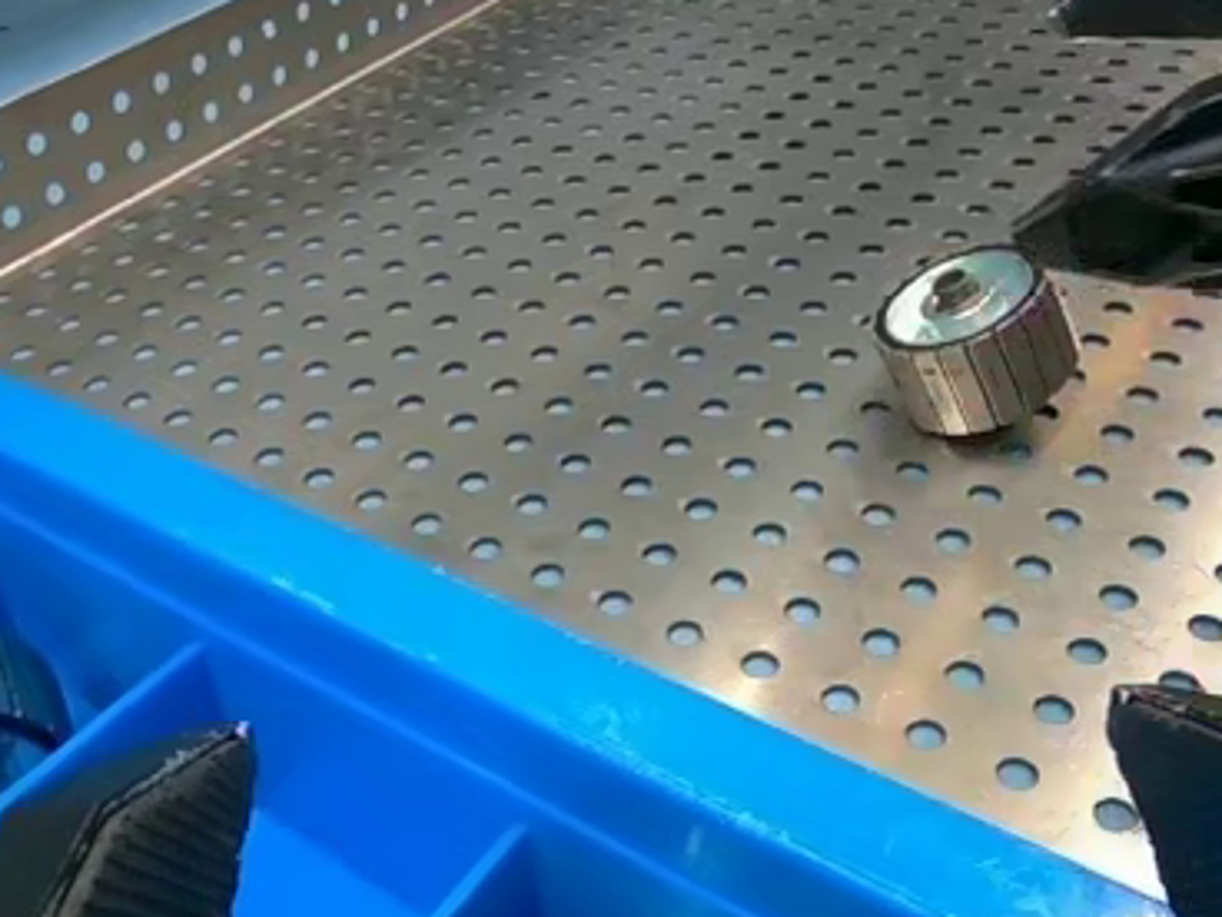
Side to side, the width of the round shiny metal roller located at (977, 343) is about 0.04m.
